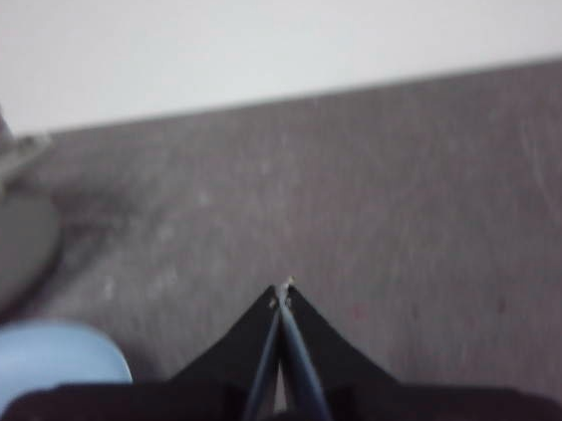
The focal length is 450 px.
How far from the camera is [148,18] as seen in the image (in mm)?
712

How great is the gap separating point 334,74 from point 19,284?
554mm

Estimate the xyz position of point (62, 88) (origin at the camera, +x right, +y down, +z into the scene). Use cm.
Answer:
(-37.8, -21.2, 78.1)

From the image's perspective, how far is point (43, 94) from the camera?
31.07 inches

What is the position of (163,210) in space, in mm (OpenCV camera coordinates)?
(-125, 0, 479)

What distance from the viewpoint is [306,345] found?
0.304 ft

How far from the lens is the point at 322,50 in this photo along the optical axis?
0.71 m

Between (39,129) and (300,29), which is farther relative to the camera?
(39,129)

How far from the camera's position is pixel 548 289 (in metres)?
0.29

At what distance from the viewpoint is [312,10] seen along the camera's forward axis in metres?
0.69

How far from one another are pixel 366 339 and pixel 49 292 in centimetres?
27.2

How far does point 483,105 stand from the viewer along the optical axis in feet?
1.86

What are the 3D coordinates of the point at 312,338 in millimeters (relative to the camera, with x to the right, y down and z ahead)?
(7, 28, 96)

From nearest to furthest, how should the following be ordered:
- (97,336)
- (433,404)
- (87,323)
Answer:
1. (433,404)
2. (97,336)
3. (87,323)

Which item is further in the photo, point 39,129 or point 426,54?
point 39,129

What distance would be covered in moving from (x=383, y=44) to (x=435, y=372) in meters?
0.57

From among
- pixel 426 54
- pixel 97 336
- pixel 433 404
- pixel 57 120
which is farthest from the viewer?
pixel 57 120

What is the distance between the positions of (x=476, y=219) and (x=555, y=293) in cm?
9.3

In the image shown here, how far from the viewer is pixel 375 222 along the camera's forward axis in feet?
1.27

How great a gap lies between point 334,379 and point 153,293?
303 mm

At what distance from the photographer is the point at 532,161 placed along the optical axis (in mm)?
426

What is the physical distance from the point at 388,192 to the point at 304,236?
98 mm

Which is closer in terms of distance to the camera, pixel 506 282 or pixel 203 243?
pixel 506 282
